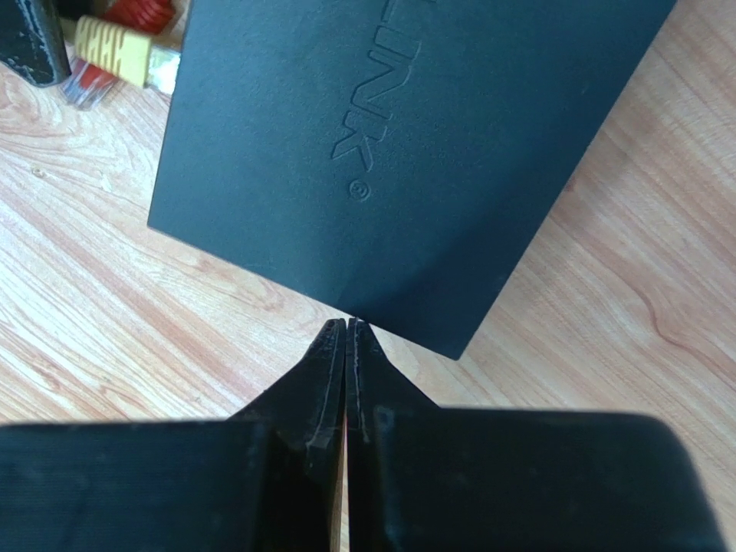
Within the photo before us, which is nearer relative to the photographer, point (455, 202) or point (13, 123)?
point (455, 202)

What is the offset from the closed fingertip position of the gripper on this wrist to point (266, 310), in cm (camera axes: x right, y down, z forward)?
(-2.9, -0.4, 2.9)

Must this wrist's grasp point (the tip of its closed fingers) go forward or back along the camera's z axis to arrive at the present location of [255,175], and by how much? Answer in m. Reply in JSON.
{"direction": "back", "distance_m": 0.019}

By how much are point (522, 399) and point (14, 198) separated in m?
0.200

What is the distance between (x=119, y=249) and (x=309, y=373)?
0.377ft

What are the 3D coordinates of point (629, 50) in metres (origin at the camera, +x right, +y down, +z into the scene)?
(0.059, -0.051, 0.113)

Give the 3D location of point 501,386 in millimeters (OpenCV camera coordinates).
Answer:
(46, 39, 175)

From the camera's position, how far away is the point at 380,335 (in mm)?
175

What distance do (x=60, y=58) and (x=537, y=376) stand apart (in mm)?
174

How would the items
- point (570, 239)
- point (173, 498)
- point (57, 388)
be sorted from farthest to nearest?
1. point (57, 388)
2. point (570, 239)
3. point (173, 498)

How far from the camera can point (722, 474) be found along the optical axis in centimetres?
17.6

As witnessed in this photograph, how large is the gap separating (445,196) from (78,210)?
0.438ft

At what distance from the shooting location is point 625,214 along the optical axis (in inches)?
5.70

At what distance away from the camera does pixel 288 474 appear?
45 mm

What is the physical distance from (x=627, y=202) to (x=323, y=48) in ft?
0.310

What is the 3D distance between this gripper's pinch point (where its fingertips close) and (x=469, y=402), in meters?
0.062

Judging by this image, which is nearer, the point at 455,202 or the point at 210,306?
the point at 455,202

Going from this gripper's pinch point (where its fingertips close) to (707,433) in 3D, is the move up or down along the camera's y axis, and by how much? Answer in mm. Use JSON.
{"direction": "down", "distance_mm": 36}

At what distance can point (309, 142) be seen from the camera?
12.6cm

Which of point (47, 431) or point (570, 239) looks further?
point (570, 239)

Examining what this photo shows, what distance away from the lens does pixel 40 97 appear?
0.521ft

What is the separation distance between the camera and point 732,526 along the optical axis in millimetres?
184

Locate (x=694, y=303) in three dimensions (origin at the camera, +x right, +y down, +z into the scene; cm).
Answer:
(9.8, 0.8, 15.2)

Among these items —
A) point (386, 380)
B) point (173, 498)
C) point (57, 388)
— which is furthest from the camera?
point (57, 388)

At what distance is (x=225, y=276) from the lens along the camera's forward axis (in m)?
0.175

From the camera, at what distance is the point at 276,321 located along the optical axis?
180mm

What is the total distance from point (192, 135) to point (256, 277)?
0.060 meters
